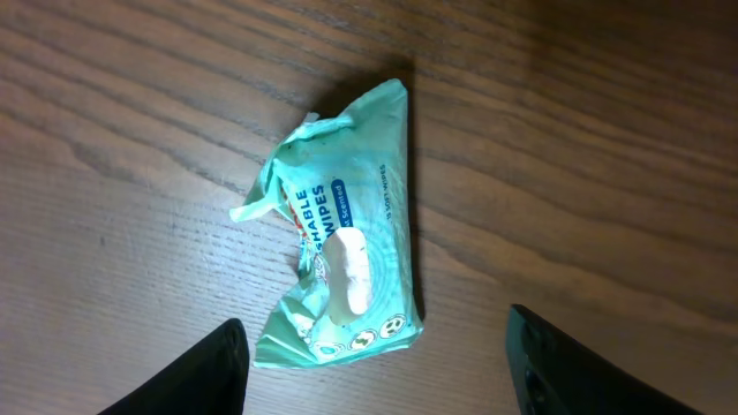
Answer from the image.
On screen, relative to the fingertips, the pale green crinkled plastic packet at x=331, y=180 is higher.
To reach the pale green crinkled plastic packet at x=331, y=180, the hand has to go left.
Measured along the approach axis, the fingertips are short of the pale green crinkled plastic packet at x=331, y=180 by 4.9 cm.
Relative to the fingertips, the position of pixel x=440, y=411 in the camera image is lower.
